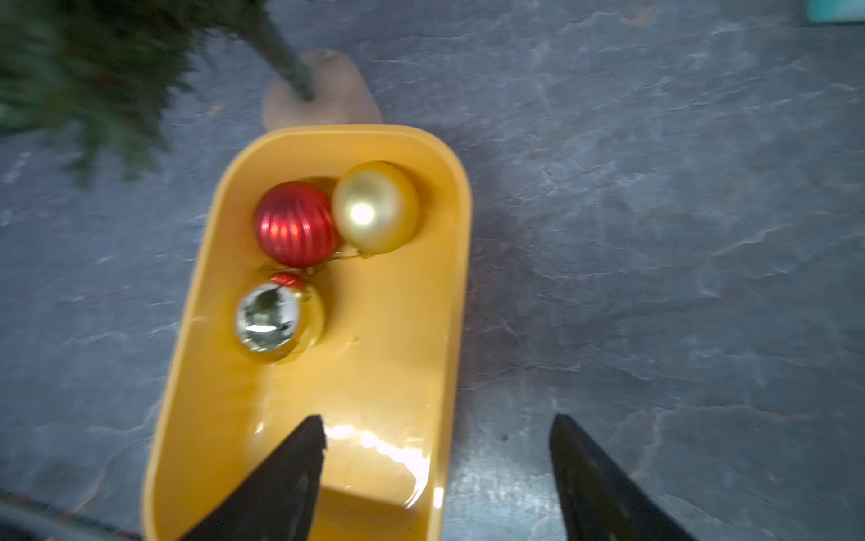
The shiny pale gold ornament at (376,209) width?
5.6 cm.
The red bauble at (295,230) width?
5.2 cm.
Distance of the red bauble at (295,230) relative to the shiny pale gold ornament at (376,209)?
5.8 cm.
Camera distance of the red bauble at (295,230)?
20.2 cm.
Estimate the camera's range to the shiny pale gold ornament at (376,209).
19.2 cm.
